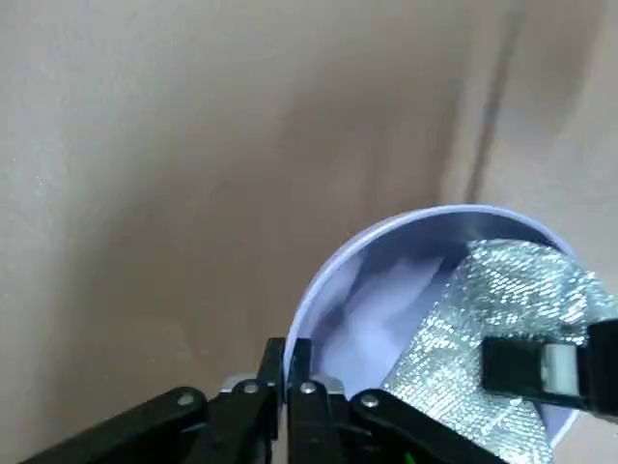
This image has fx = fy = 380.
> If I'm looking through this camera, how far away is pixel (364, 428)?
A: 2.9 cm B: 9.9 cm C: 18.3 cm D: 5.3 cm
B
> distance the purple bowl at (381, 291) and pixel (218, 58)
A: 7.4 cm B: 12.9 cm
B
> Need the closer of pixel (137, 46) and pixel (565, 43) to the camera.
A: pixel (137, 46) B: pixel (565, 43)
A
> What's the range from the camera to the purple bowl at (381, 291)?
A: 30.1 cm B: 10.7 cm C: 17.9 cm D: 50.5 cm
C
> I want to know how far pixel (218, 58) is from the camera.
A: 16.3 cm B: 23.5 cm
A
